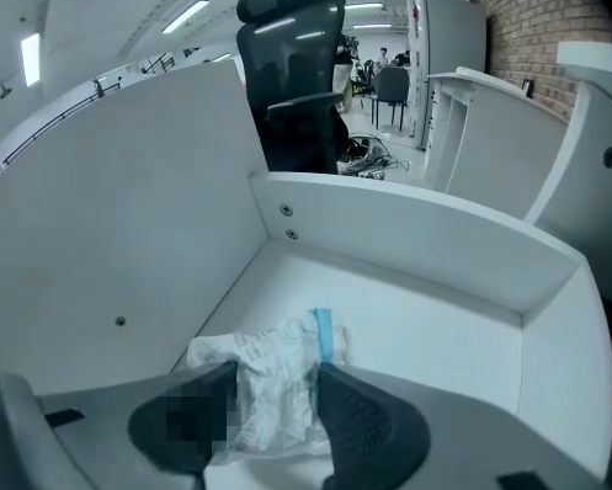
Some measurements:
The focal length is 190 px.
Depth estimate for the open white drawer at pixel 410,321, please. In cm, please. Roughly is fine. 14 centimetres
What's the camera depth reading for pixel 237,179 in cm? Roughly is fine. 15 centimetres
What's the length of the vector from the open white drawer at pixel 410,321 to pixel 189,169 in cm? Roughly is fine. 20 centimetres
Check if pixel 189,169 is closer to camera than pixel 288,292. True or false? true
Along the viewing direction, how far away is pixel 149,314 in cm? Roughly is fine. 9 centimetres
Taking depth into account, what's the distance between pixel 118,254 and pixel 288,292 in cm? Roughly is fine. 13 centimetres
